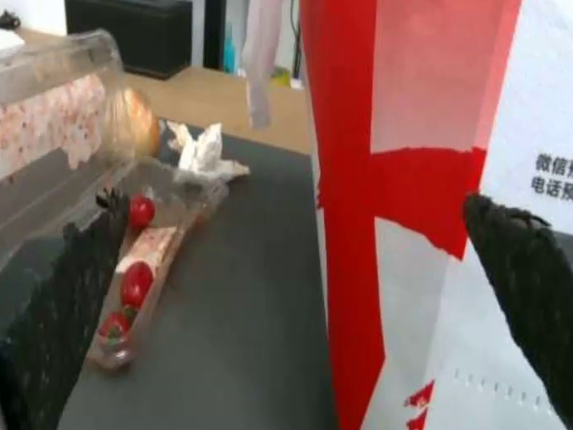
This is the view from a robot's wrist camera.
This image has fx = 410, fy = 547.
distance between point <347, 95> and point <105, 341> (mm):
201
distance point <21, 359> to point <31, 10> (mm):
1020
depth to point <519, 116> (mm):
145
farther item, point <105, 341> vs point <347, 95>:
point <105, 341>
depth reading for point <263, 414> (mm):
272
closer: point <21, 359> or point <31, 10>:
point <21, 359>
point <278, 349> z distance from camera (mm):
314
